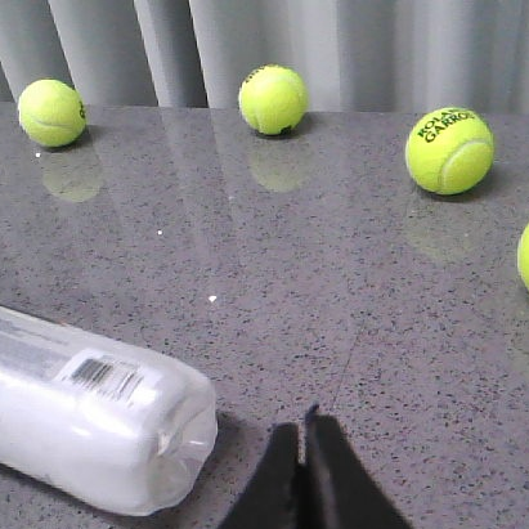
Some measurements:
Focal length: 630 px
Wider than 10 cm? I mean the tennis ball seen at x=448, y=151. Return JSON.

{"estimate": false}

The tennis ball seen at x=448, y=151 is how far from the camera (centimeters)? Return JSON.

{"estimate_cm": 47.0}

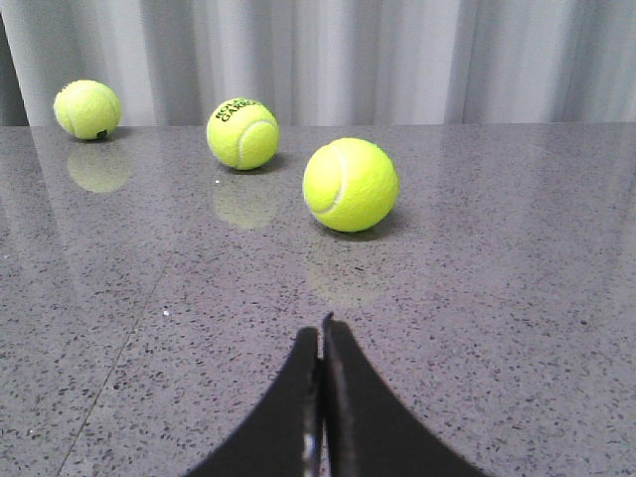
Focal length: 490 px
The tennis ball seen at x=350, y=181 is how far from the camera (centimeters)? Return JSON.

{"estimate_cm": 31.3}

